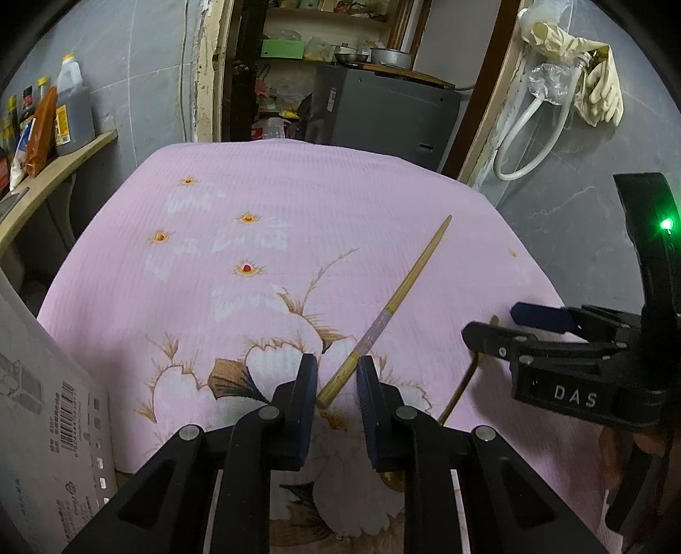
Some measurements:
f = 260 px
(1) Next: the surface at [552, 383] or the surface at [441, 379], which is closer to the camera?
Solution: the surface at [552, 383]
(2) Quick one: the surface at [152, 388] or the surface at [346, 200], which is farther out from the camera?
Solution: the surface at [346, 200]
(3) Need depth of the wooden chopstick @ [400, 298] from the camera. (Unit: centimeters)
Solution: 16.2 centimeters
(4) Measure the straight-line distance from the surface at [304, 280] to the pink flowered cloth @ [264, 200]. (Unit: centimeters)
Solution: 8.3 centimeters
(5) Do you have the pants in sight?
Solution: no
